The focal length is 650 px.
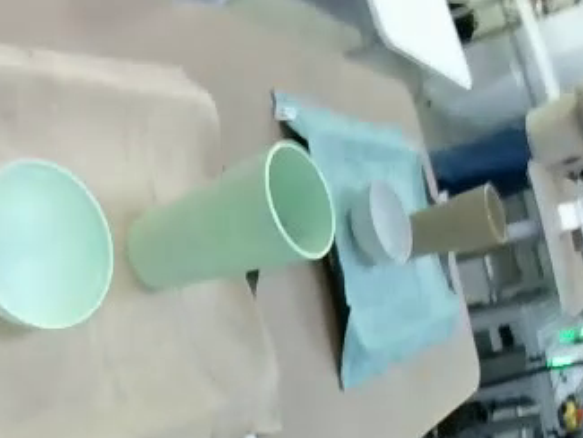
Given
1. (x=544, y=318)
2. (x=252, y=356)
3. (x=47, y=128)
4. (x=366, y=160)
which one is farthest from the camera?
(x=544, y=318)

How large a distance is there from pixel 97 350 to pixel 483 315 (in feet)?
8.083

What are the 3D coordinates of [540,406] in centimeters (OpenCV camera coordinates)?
(98.3, 72.8, 236.2)

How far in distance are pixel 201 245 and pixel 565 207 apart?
8.045ft

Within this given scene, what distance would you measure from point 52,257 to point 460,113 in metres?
4.527

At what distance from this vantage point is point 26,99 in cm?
47.7

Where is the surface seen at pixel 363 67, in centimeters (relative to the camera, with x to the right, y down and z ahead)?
(12.0, -25.9, 108.5)

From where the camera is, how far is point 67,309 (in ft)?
1.416

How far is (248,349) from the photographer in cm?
60.4

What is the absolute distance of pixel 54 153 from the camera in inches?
19.49

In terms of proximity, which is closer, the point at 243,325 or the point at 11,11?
the point at 11,11

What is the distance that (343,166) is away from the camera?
89.7 cm

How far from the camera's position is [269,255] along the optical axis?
46.0cm

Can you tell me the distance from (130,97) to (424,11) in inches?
46.22

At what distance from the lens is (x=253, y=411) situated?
60.0 centimetres

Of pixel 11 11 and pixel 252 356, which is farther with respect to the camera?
pixel 252 356

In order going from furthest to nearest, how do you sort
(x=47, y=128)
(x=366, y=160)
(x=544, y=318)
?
(x=544, y=318), (x=366, y=160), (x=47, y=128)

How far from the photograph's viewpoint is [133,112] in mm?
572

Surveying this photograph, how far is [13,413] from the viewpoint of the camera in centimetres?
39.6

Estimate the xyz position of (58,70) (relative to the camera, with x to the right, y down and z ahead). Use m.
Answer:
(-0.194, -0.125, 0.512)

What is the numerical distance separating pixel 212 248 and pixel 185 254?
29 mm

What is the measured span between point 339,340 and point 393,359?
13.6cm

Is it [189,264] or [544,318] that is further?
[544,318]
